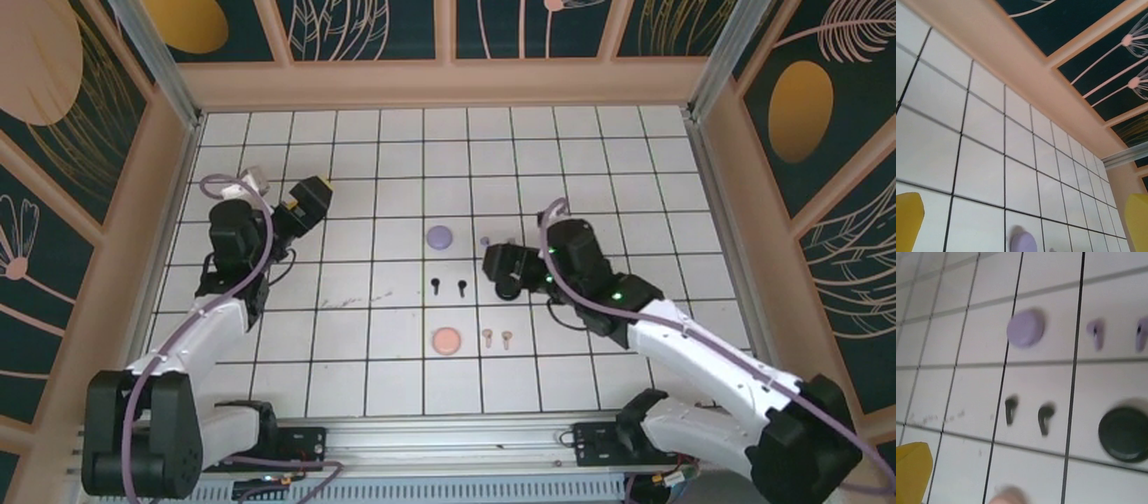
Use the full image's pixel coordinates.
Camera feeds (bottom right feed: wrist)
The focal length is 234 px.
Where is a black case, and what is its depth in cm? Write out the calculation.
Position in the image: (1127, 433)
Edge pixels: (1118, 460), (1136, 408)
Size in pixels = √((1136 − 1118)² + (460 − 408)²) = 55 px
Real size ≈ 4.6 cm
Distance = focal length × real size ÷ size in pixels = 234 × 4.6 ÷ 55 = 19.6 cm
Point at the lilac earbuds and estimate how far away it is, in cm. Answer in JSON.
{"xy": [1096, 333], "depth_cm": 25.1}
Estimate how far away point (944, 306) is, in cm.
42.7
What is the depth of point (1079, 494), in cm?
22.1
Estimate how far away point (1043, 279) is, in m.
0.317
